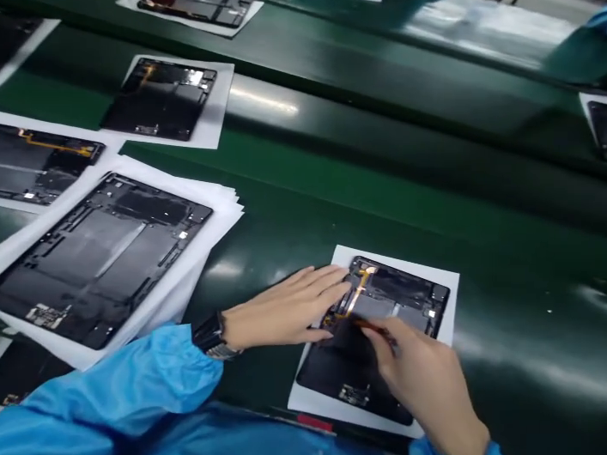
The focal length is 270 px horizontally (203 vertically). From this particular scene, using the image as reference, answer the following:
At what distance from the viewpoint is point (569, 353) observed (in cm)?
44.9

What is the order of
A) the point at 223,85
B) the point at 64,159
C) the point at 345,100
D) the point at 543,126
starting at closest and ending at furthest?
the point at 64,159 < the point at 223,85 < the point at 345,100 < the point at 543,126

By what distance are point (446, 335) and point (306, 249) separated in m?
0.250

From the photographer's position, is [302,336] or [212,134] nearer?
[302,336]

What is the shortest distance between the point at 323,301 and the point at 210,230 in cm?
18.0

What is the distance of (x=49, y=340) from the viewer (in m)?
0.245

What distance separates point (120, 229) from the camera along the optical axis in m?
0.302

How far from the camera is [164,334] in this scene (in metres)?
0.279

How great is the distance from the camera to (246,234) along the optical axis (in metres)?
0.399

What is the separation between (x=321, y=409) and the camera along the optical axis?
33.7cm

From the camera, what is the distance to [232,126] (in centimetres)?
47.5

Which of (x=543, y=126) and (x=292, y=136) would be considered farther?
(x=543, y=126)

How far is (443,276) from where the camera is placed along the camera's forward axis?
438 mm

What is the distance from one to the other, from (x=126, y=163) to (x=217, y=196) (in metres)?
0.143

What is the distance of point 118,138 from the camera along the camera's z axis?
0.405 meters

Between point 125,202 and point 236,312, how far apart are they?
0.230m

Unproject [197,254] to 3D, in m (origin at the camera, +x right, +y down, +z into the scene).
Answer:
(-0.132, 0.044, 0.316)

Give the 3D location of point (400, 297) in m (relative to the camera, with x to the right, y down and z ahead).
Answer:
(0.137, 0.135, 0.411)

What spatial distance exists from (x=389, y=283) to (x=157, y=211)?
1.163ft

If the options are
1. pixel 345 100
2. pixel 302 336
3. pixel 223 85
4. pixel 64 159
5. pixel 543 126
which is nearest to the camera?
pixel 302 336

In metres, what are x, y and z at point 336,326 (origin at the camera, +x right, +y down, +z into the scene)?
(0.043, 0.180, 0.376)

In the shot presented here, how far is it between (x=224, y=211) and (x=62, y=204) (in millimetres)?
201
